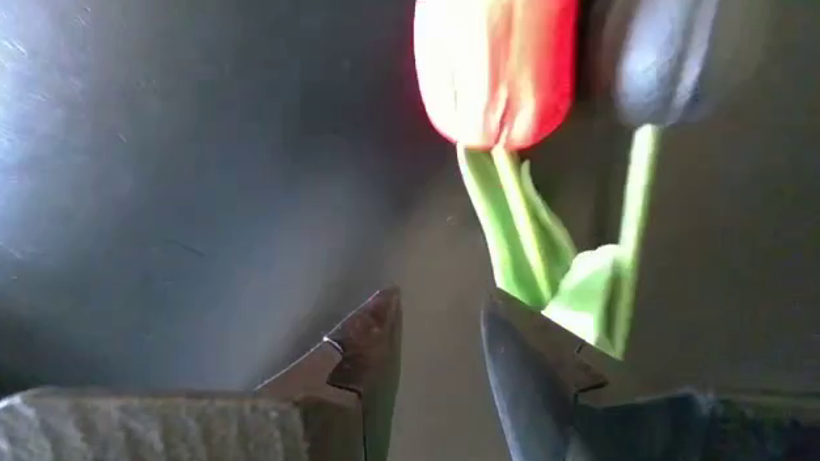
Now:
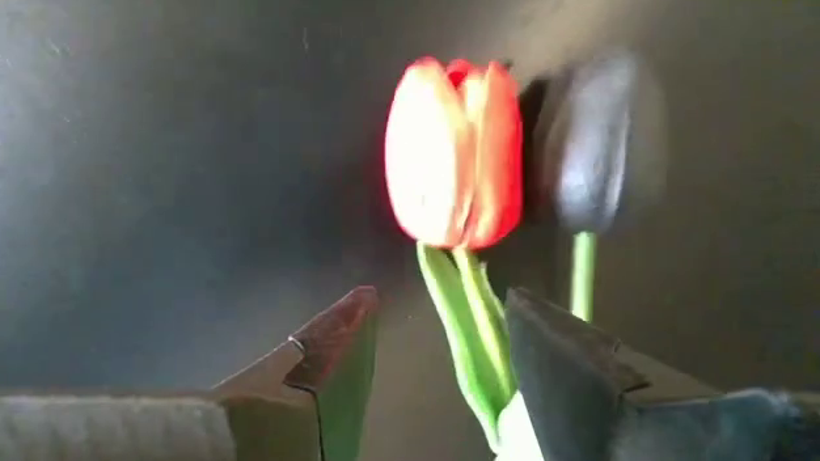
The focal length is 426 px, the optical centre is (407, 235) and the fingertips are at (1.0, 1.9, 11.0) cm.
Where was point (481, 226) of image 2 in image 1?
[518, 125]
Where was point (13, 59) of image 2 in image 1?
out of view
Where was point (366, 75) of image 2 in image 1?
out of view
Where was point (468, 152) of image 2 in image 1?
[503, 35]
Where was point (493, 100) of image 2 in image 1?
out of view
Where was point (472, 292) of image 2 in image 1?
[516, 196]
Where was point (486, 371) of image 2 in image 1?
[525, 274]
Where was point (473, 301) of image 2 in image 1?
[517, 206]
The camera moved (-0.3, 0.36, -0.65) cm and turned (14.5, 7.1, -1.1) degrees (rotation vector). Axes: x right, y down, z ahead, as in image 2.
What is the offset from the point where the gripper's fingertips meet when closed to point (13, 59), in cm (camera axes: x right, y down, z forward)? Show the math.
Match in image 1: out of view, so can't triangulate
Depth by eye ≈ 11.6 cm
Right of the camera ≈ -10.9 cm
Down from the camera ≈ -4.9 cm
From the fingertips = (right, down, depth) - fingertips = (-10.9, -4.9, 11.6) - (1.0, 1.9, 11.0) = (-11.9, -6.8, 0.6) cm
Would the fingertips close on that exact spot? no
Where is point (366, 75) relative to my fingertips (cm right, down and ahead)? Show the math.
Match in image 1: out of view, so can't triangulate
Depth by eye ≈ 12.2 cm
Right of the camera = (x - centre x) * depth / focal length = (366 - 407) * 12.2 / 426 = -1.2 cm
Down from the camera = (y - centre y) * depth / focal length = (75 - 235) * 12.2 / 426 = -4.6 cm
From the fingertips = (right, down, depth) - fingertips = (-1.2, -4.6, 12.2) - (1.0, 1.9, 11.0) = (-2.2, -6.5, 1.2) cm
Would the fingertips close on that exact spot? no
